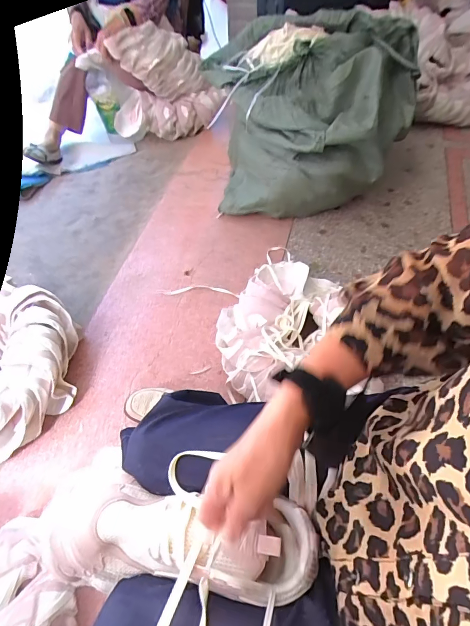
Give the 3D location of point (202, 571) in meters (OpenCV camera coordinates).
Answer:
(-0.030, 0.237, 0.332)

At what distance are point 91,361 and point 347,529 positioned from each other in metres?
0.86

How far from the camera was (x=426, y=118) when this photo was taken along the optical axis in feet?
5.34

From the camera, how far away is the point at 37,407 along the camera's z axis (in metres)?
0.84

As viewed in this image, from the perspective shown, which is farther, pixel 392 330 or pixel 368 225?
pixel 368 225

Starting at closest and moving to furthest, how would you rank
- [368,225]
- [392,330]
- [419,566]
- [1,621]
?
[419,566] → [392,330] → [1,621] → [368,225]

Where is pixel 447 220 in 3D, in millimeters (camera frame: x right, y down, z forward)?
(779, -340, 1327)

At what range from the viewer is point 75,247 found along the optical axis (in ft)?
4.28

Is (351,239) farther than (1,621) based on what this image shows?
Yes

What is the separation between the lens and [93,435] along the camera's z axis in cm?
85.2

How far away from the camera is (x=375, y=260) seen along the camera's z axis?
1218 mm

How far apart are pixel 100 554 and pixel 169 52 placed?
5.099ft

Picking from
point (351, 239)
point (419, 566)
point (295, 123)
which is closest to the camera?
point (419, 566)

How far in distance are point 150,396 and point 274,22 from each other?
1.18 metres

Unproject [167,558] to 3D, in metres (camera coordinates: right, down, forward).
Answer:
(-0.063, 0.232, 0.343)

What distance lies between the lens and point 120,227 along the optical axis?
133.3 centimetres

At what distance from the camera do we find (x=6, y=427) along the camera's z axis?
86.6 cm

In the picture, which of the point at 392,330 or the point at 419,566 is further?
the point at 392,330

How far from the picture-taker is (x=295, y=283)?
1.07m

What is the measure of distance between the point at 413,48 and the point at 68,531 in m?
1.55

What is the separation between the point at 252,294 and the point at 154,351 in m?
0.32

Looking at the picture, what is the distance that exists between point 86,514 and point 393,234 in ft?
4.17

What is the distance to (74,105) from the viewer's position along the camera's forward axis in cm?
150.7
